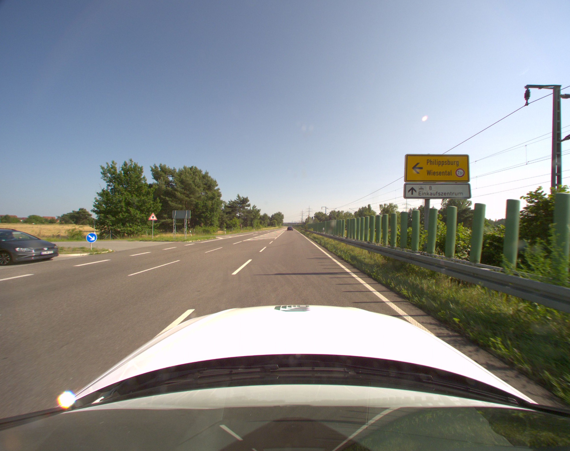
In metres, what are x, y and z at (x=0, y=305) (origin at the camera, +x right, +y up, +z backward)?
(-5.95, -1.65, -4.40)

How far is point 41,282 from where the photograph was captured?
624 centimetres

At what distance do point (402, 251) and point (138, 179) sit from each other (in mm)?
35887

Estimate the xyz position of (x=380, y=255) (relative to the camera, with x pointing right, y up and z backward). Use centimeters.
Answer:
(346, -116, -806)

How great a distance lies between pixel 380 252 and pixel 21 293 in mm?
10285

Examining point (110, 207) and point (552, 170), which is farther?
point (110, 207)

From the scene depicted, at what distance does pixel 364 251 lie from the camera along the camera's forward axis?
1059cm

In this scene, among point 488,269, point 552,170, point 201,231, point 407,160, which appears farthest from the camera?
point 201,231

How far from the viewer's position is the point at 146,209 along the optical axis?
31.3 m

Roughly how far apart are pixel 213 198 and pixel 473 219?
43452 millimetres

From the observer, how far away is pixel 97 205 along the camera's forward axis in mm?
27392

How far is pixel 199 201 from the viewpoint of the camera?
1668 inches

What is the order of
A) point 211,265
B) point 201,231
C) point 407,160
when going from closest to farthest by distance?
point 407,160
point 211,265
point 201,231

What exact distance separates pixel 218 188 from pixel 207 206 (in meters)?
15.2

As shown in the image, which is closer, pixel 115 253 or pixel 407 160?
pixel 407 160

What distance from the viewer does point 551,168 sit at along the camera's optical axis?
1034 cm

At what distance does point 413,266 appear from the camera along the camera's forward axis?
608 centimetres

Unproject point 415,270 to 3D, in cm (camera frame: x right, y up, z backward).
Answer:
(342, -123, -575)

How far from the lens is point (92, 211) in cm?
2961

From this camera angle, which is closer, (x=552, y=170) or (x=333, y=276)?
(x=333, y=276)

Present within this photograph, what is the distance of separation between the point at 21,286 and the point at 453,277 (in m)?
11.0

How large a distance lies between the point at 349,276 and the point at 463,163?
202 inches

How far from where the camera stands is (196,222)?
43.4 meters
